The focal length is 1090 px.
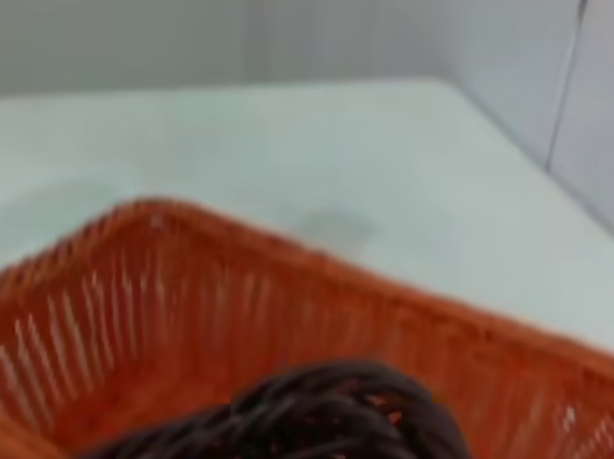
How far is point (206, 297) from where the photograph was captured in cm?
56.8

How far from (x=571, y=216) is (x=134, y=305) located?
1.178 ft

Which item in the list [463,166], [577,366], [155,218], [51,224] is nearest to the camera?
[577,366]

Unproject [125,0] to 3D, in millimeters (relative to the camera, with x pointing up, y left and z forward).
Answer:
(249, 198, 1186)

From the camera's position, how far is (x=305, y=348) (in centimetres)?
54.5

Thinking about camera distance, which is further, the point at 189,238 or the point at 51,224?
the point at 51,224

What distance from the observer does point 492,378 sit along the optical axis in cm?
50.6

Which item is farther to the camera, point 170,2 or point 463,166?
point 170,2

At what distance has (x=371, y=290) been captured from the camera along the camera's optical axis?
0.523m

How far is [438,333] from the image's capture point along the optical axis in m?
0.513

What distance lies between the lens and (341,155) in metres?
0.844

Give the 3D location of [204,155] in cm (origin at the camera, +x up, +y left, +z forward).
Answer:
(5.6, 7.8, 82.2)

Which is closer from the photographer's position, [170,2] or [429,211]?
[429,211]

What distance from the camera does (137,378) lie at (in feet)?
1.849

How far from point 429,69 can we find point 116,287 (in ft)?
1.756

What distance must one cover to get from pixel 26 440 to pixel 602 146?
19.81 inches

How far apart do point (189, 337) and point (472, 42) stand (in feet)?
1.539

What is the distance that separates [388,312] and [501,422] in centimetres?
7.2

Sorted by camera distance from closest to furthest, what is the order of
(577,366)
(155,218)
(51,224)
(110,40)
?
(577,366)
(155,218)
(51,224)
(110,40)

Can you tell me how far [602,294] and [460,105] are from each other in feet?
0.955

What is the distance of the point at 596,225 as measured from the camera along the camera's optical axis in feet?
2.569

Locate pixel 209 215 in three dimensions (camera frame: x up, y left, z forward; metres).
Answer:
(0.008, 0.050, 0.561)

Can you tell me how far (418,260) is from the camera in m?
0.718
